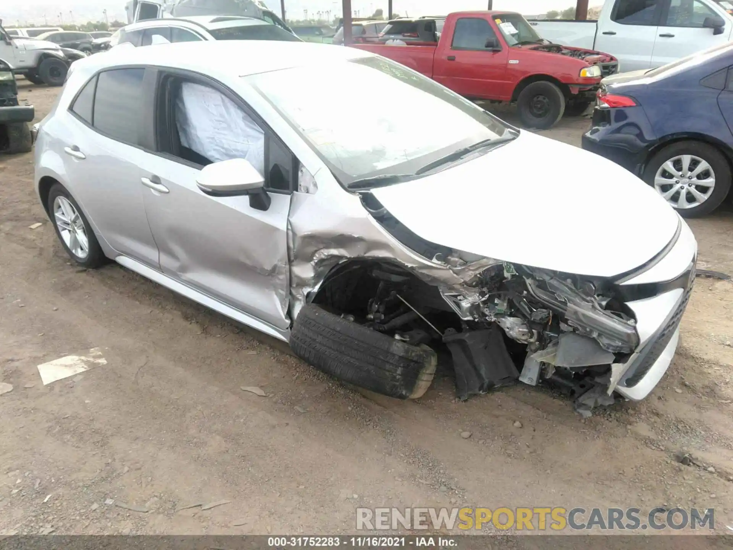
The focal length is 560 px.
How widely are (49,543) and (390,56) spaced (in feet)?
31.0

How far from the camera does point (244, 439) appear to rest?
272 centimetres

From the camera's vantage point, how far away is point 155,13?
12.7 metres

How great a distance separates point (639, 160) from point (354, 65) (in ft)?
10.3

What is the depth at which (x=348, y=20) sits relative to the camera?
39.6 feet

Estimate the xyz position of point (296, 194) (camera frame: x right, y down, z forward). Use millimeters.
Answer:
(-340, -390, 2711)

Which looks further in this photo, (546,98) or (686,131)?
(546,98)

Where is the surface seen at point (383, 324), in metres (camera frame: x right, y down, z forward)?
(0.09, 0.26, 2.88)

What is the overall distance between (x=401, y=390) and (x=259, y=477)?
75 cm

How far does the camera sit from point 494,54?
9016 millimetres

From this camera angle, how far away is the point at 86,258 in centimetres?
438

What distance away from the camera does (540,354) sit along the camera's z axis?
97.2 inches

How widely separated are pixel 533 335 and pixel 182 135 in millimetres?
2232

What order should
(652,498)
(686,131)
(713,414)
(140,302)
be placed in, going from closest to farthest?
(652,498), (713,414), (140,302), (686,131)

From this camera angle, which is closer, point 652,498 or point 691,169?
point 652,498

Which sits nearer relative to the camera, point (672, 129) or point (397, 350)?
point (397, 350)

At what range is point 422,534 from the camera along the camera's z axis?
2227 millimetres

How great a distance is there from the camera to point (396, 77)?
3605mm

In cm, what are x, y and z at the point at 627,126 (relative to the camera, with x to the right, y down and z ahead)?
(243, -137, 516)

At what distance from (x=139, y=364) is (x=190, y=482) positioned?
3.55 feet

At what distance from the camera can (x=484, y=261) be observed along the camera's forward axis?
2340 mm

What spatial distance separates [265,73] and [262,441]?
1.95m

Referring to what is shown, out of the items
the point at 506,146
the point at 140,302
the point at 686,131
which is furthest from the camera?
the point at 686,131
